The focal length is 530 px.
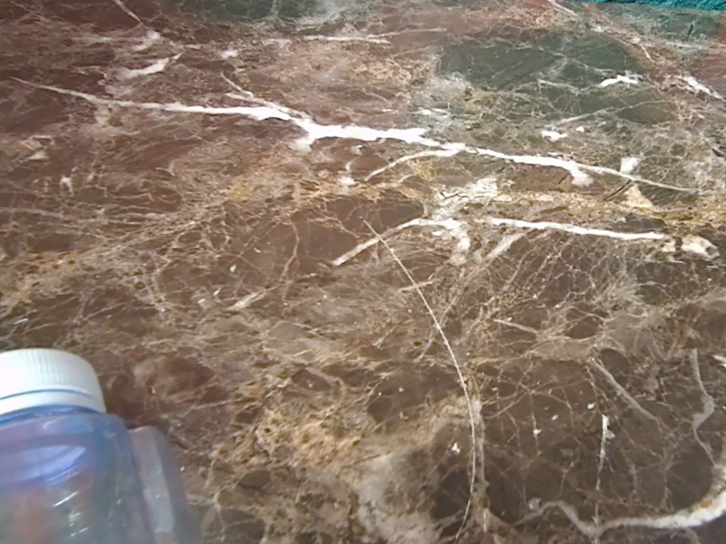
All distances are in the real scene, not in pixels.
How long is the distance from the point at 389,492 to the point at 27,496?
85 mm

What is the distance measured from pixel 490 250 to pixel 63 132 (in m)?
0.201

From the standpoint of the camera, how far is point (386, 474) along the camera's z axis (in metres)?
0.172

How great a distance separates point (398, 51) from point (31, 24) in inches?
7.59

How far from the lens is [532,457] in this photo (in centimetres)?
16.7

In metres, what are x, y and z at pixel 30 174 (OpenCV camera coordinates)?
(-0.132, -0.038, 0.273)

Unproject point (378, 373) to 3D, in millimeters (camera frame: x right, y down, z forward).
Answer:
(7, 34, 193)

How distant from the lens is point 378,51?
319 mm

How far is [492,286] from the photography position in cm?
21.0

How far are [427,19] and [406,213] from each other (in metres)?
0.160

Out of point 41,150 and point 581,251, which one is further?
point 41,150

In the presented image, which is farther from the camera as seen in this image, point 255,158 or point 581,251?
point 255,158

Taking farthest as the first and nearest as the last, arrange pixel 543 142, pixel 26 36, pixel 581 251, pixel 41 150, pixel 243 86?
pixel 26 36, pixel 243 86, pixel 41 150, pixel 543 142, pixel 581 251

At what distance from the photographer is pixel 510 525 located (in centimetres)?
15.6

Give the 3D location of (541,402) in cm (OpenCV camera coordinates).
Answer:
(6.2, 4.3, 17.8)

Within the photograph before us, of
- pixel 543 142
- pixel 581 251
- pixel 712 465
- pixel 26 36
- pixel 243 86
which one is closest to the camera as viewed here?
pixel 712 465

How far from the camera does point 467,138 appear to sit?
0.268m

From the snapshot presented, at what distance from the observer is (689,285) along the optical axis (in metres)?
0.199

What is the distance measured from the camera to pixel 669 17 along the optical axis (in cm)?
32.9

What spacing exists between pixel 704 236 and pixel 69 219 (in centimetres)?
26.8

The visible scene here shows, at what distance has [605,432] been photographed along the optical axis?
16.8 centimetres

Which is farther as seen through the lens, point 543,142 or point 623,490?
point 543,142

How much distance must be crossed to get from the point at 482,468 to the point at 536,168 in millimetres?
143
